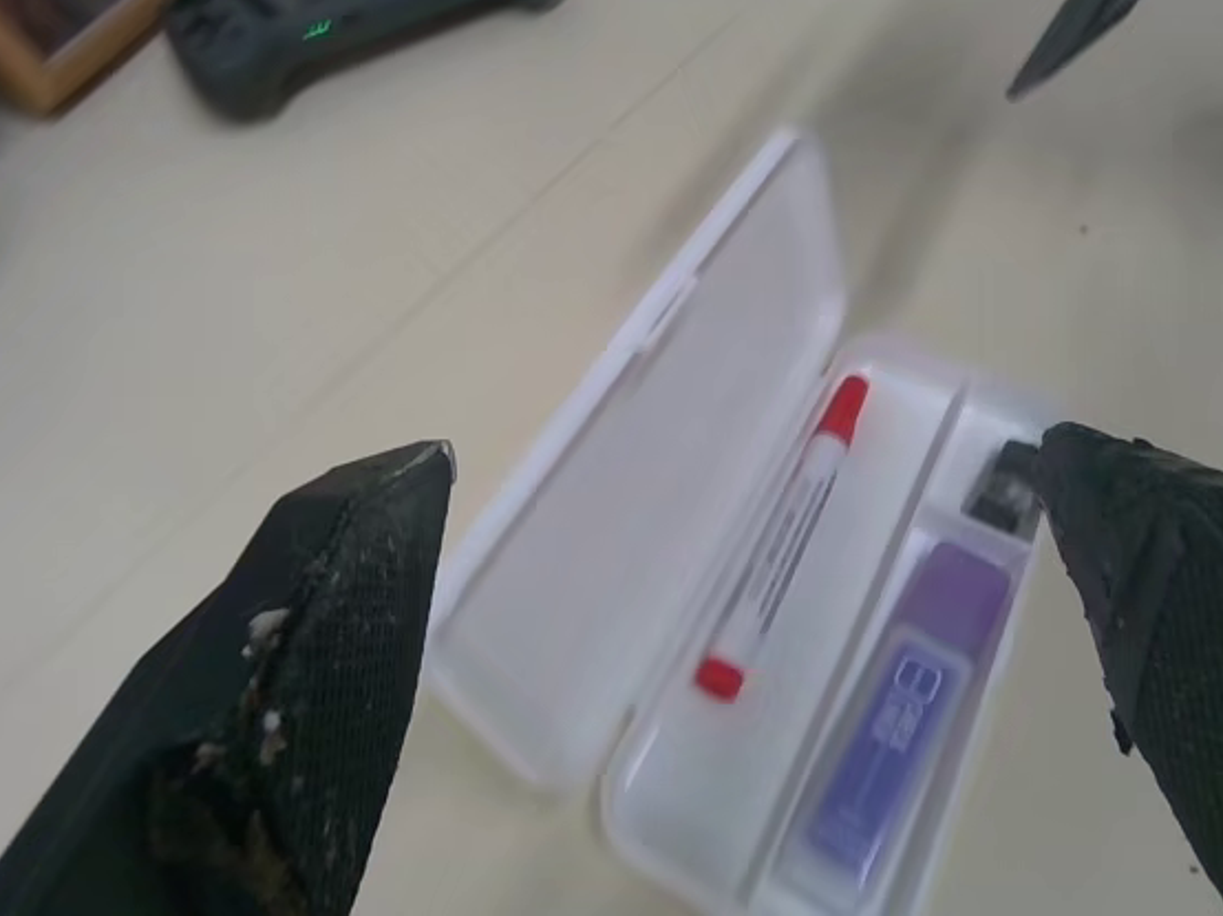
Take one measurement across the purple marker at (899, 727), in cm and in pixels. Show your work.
Real span: about 2.6 cm
Edges: (850, 704), (939, 747)
Span in pixels = sqrt((939 - 850)^2 + (747 - 704)^2) = 99 px
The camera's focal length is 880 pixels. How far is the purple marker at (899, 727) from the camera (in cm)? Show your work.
Distance from the camera = focal length * real span / span in pixels = 880 * 2.6 / 99 = 23.1 cm
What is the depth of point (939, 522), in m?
0.287
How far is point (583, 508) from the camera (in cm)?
21.1
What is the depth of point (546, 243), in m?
0.369
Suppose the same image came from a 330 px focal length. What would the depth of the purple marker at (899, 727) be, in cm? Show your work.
Distance from the camera = focal length * real span / span in pixels = 330 * 2.6 / 99 = 8.7 cm
